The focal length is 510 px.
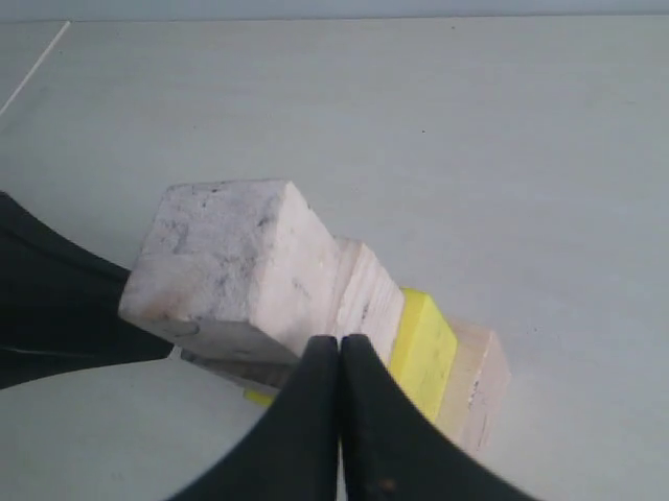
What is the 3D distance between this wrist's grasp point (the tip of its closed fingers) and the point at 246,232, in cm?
4.1

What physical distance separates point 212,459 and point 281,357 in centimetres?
24.7

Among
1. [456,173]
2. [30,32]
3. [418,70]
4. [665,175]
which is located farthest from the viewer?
[30,32]

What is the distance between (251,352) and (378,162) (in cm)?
28.9

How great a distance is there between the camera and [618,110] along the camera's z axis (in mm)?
355

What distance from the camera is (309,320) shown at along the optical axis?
0.469 feet

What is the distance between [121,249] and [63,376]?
0.385 ft

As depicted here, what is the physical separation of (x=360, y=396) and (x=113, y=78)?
0.635 m

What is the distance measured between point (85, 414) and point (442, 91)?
0.383 m

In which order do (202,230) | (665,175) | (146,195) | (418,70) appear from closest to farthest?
(202,230), (665,175), (418,70), (146,195)

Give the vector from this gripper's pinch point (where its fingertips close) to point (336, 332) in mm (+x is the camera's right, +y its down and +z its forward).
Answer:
(-1, -3, 32)

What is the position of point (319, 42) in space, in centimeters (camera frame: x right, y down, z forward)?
(-1.4, -18.5, 50.9)

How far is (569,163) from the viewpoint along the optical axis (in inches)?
13.75

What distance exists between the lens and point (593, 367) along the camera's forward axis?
0.286m

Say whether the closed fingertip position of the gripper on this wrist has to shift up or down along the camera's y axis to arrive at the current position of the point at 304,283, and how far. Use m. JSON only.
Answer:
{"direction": "up", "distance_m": 0.019}

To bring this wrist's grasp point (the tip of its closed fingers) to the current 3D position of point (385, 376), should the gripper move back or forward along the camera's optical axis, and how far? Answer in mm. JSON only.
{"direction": "back", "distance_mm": 25}

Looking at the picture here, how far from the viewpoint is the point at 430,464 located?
68mm

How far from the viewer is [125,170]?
0.533 m

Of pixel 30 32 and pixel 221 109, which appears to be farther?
pixel 30 32

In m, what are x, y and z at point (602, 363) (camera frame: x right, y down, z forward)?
(0.148, 0.074, 0.285)

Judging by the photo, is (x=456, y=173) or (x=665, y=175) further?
(x=456, y=173)

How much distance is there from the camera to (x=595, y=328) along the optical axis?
0.968 feet

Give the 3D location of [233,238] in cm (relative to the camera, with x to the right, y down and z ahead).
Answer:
(-2.5, 0.2, 12.8)

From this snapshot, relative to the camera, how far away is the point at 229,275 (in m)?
0.123

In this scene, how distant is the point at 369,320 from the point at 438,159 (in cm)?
24.4

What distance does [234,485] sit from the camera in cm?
6.3

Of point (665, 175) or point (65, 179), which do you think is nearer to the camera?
point (665, 175)
